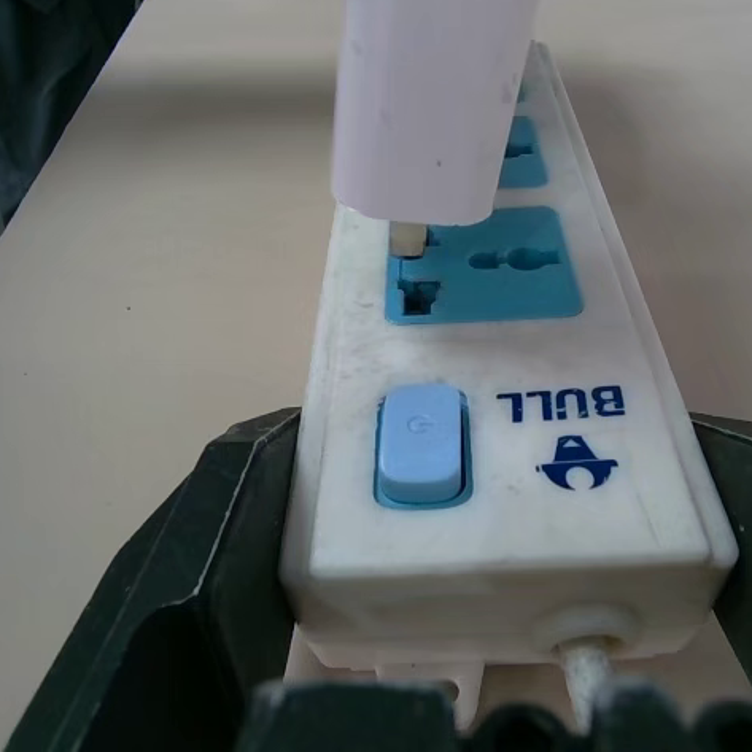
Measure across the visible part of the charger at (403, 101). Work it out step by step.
Actual span: about 2.3 cm
Opposite edges: (335, 97), (515, 109)
Apparent span = sqrt((515 - 335)^2 + (109 - 97)^2) = 180 px
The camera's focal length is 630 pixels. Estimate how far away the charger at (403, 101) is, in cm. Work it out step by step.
Depth = focal length * actual span / apparent span = 630 * 2.3 / 180 = 8.1 cm
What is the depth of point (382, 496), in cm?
7.7
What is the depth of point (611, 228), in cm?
11.5
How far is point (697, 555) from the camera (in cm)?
7.0
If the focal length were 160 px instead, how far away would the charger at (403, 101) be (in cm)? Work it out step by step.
Depth = focal length * actual span / apparent span = 160 * 2.3 / 180 = 2.0 cm
